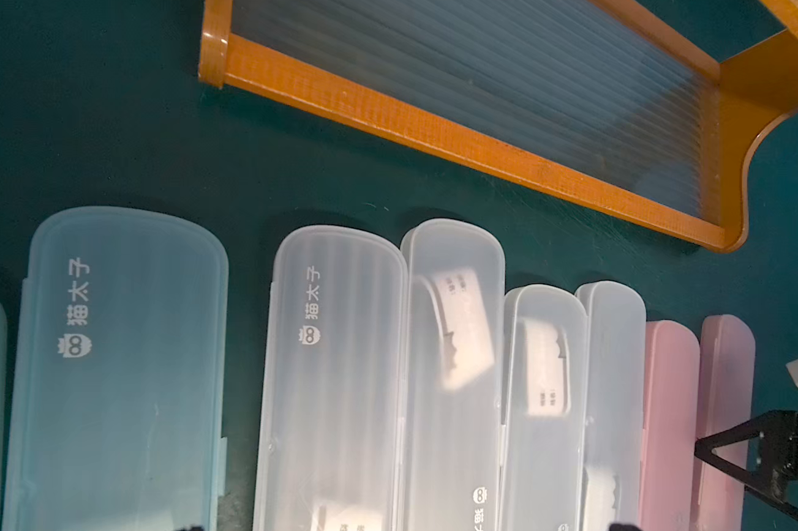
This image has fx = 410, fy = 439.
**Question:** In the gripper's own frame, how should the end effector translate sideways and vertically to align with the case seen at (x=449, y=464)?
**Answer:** Shift 2.5 centimetres to the right and 11.4 centimetres down.

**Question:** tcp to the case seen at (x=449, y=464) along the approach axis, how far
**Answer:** Close to 11.7 centimetres.

